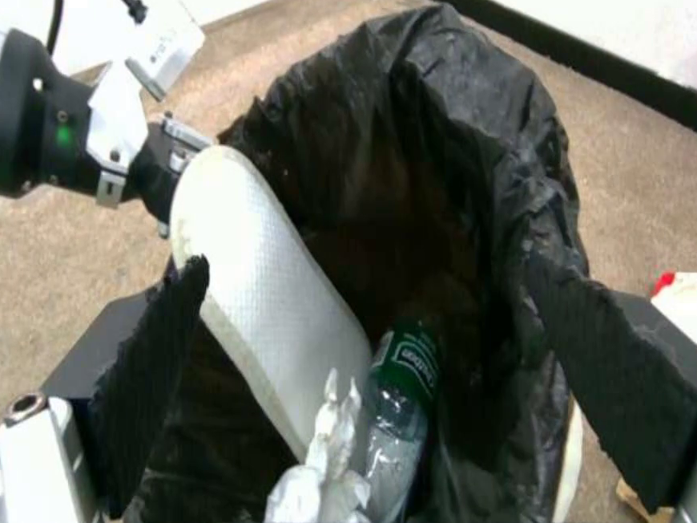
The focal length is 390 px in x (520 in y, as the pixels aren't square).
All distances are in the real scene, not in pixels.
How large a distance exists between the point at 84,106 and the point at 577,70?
0.97 metres

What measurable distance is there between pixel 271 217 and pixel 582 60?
90.7cm

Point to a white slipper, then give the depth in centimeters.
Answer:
(265, 286), 21.7 centimeters

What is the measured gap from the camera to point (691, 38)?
0.74 m

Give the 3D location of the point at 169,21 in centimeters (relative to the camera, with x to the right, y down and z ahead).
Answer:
(-10.3, -10.4, 22.3)

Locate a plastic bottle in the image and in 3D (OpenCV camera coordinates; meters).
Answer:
(401, 415), at (0.040, 0.087, 0.291)

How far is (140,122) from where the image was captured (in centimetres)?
22.4

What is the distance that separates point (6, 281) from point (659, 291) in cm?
89.9

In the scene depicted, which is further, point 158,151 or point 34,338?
point 34,338

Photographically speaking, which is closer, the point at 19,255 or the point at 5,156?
the point at 5,156

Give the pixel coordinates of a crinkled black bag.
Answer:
[449,143]

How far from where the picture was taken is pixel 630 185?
695 millimetres

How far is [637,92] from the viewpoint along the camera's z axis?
0.82m

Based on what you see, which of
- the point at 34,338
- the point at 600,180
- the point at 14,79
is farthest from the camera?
the point at 600,180

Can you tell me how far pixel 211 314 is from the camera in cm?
19.4

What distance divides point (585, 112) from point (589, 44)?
131 millimetres

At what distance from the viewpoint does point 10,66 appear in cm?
19.1

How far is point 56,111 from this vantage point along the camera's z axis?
20.5cm

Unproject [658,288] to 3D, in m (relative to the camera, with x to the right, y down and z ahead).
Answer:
(0.421, 0.028, 0.537)

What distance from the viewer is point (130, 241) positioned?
0.58 meters
